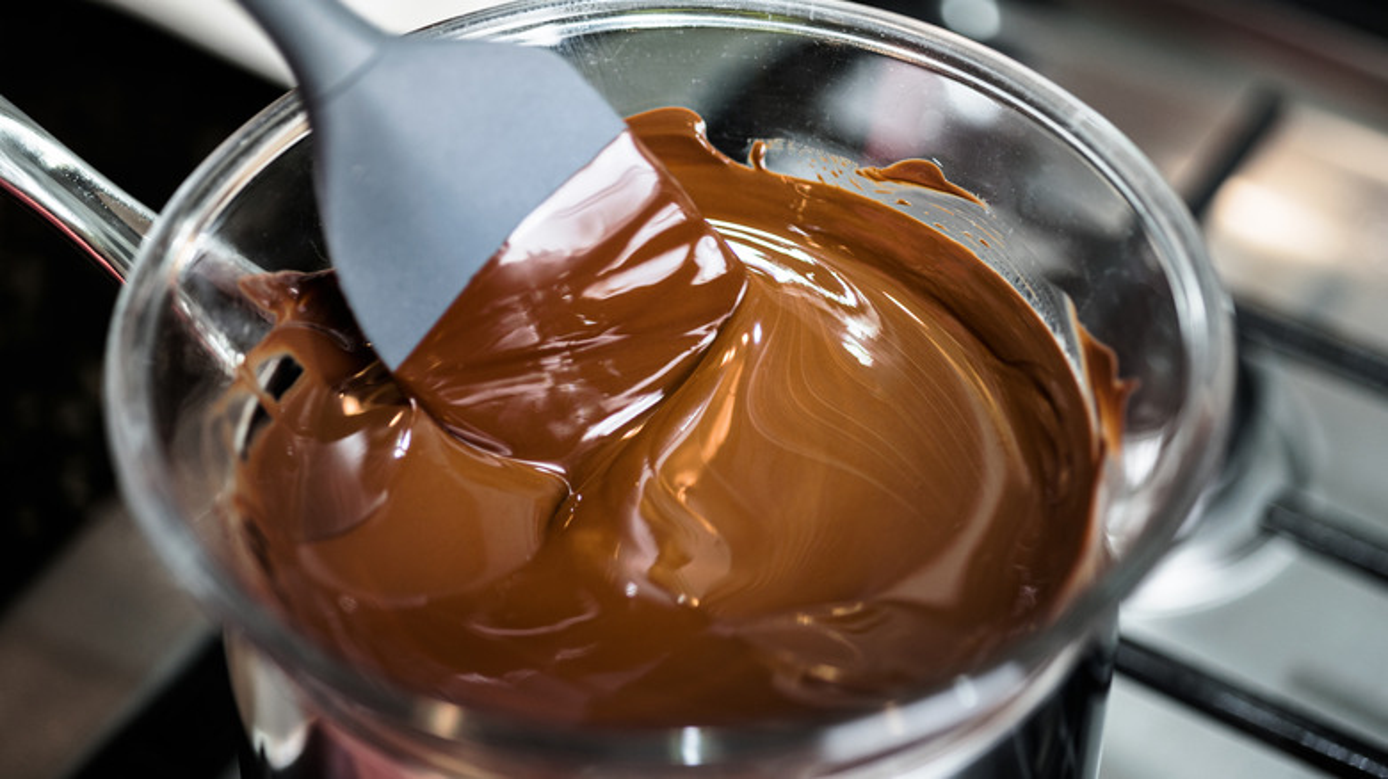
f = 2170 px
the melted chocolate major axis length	155 mm.
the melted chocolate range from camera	389 mm.
